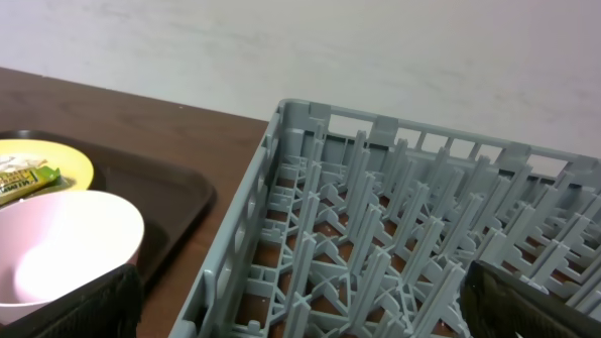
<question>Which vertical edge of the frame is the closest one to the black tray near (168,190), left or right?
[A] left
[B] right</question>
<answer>A</answer>
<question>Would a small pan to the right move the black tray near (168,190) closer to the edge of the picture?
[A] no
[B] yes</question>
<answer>B</answer>
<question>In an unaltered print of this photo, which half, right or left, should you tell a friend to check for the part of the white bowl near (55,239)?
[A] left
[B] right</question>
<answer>A</answer>
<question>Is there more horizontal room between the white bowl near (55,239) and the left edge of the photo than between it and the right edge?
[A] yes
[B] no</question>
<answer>B</answer>
